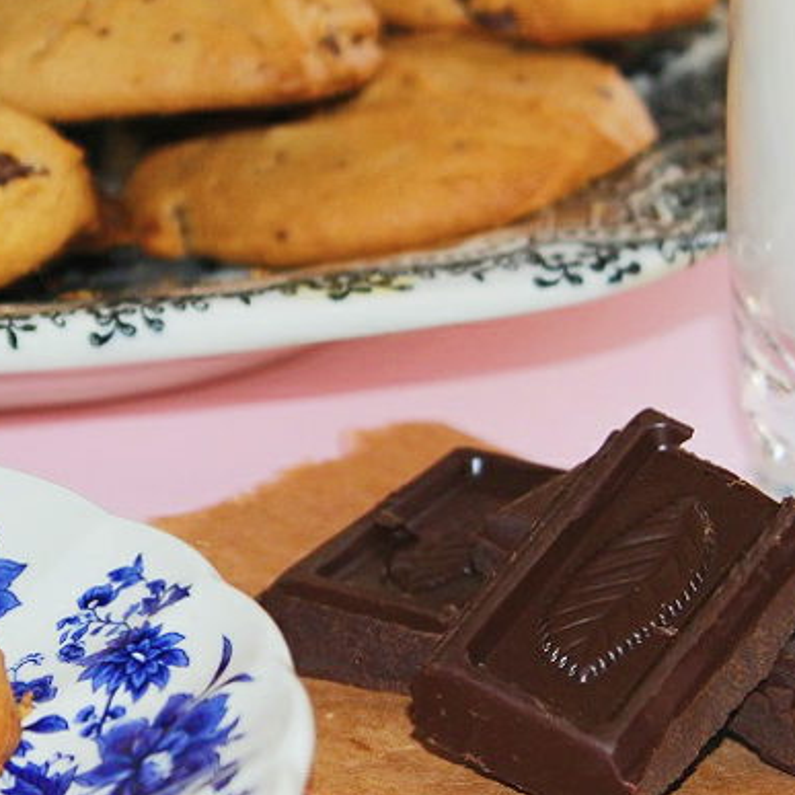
### How wide do my fingers need to spread to hold the dark chocolate square at [619, 629]?
Approx. 3 centimetres.

### How far back from the lens is the dark chocolate square at [619, 629]?
Approx. 42 centimetres.

